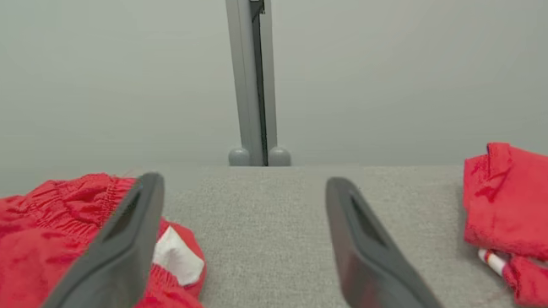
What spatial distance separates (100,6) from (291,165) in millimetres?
402

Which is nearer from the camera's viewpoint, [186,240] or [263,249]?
[186,240]

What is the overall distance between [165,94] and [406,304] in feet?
2.167

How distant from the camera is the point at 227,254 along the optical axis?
291 millimetres

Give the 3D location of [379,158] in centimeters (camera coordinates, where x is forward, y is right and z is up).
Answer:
(70.2, 17.5, -0.7)

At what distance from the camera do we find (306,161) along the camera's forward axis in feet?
2.371

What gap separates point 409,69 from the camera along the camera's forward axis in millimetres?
626

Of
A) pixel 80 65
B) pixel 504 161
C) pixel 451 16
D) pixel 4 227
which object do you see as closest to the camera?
pixel 4 227

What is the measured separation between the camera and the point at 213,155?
28.84 inches

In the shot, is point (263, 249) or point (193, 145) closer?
point (263, 249)

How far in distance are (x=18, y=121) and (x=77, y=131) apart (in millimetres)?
120

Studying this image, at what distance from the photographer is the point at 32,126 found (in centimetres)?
74.6

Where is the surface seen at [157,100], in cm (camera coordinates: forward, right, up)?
(69.2, -19.9, 9.1)

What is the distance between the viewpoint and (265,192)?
373 millimetres

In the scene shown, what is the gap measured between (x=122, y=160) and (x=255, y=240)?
528mm

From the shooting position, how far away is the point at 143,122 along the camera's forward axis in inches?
28.17

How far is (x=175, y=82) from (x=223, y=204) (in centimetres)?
38.0

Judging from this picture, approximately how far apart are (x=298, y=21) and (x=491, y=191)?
1.291 ft

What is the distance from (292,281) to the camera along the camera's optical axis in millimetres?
264

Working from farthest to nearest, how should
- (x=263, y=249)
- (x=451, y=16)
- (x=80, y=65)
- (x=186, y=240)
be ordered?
(x=80, y=65) > (x=451, y=16) > (x=263, y=249) > (x=186, y=240)

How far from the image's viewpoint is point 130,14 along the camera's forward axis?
0.629m

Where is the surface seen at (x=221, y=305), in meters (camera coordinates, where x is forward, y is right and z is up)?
(0.249, -0.032, -0.093)

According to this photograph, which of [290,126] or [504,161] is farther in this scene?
[290,126]
